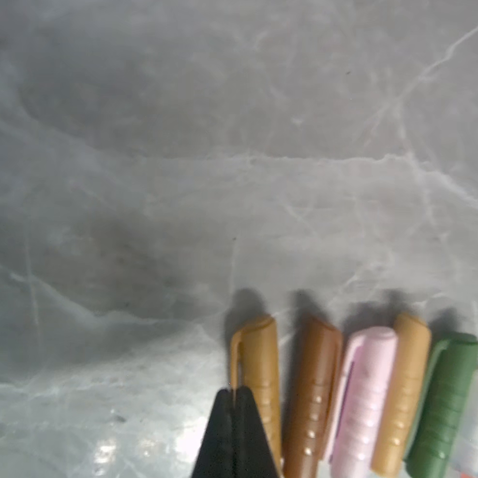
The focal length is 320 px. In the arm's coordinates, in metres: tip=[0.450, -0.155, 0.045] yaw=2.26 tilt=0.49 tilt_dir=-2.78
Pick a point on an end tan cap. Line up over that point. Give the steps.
End tan cap: pixel (261, 370)
Where the gripper would land: (221, 367)
Gap right in the image: about 0.013 m
Gap up in the image: about 0.001 m
Image right, in the arm's axes = (cos(yaw), sin(yaw)) = (cos(2.26), sin(2.26)) = (-0.636, 0.772)
Image up, in the arm's axes = (-sin(yaw), cos(yaw)) = (-0.772, -0.636)
Move = gap right * image right + gap up * image up = 0.013 * (-0.636, 0.772) + 0.001 * (-0.772, -0.636) = (-0.009, 0.009) m
Goal = tip + move = (0.450, -0.155) + (-0.009, 0.009) = (0.441, -0.146) m
Length of the move = sqrt((-0.009)^2 + 0.009^2) = 0.013 m
Lined up before moving (within 0.02 m)? 0.013 < 0.02, so yes
